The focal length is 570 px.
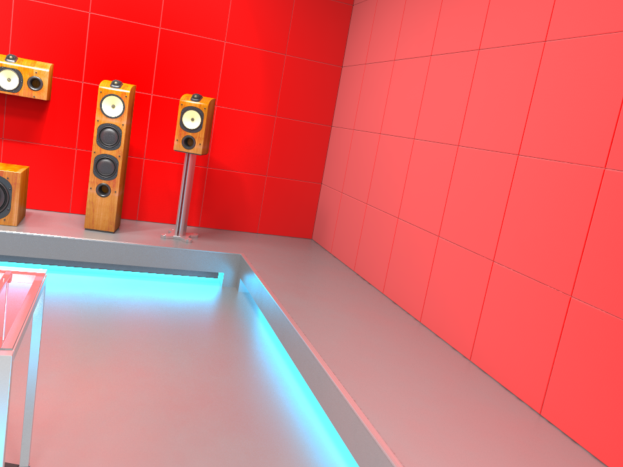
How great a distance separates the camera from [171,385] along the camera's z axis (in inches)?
99.6

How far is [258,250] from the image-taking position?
4.27 m

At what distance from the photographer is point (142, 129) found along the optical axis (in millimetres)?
4429

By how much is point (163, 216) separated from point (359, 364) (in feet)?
8.73

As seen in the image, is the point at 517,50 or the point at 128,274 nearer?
the point at 517,50

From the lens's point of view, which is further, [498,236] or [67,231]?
[67,231]

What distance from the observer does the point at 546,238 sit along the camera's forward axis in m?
2.37

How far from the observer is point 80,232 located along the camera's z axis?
3.90m

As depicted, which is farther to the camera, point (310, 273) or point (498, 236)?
point (310, 273)

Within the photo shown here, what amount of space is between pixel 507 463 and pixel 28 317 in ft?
5.01

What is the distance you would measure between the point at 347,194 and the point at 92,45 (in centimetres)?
219

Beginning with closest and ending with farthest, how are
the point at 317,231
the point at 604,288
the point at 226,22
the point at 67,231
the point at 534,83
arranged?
the point at 604,288 → the point at 534,83 → the point at 67,231 → the point at 226,22 → the point at 317,231

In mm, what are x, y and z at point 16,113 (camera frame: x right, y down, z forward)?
(-2148, -872, 4141)

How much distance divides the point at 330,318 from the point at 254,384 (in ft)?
1.86

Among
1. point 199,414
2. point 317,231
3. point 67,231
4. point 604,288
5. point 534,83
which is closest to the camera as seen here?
point 604,288

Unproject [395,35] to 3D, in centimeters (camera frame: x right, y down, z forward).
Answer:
(57, -136, 391)

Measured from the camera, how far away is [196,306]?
359cm

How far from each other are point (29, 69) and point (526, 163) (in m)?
3.30

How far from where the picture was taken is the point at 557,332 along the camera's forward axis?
7.40 feet

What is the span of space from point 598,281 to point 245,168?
3.18 metres

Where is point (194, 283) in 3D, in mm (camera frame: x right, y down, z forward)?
(-826, 356, 4042)

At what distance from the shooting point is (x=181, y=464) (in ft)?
6.53

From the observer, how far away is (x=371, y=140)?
4.10 m
